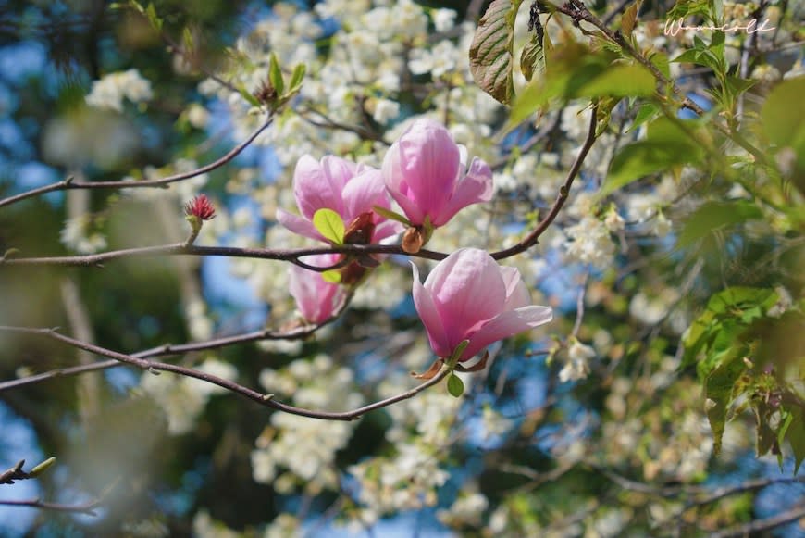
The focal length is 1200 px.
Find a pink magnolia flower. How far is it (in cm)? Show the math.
Location: (473, 304)
Edge pixels: (414, 300), (549, 307)
Apparent size = √((549 - 414)² + (307 - 300)²) = 135 px
Physical size ≈ 8.0 cm
Depth = focal length × physical size / apparent size = 1200 × 8.0 / 135 = 71.1 cm
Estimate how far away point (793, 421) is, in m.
0.766
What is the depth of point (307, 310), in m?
0.868
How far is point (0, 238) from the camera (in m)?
0.884
